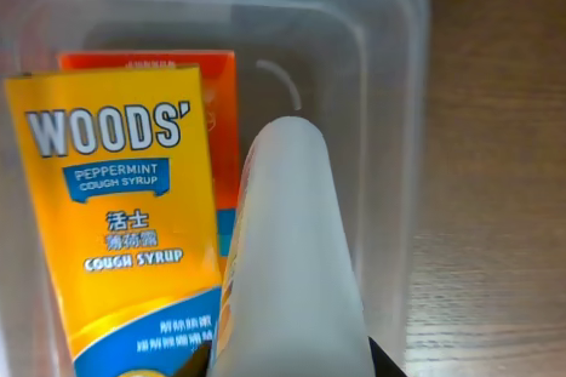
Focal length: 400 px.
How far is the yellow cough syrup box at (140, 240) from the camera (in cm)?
12.8
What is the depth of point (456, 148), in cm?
24.2
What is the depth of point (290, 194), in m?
0.100
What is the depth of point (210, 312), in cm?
14.0
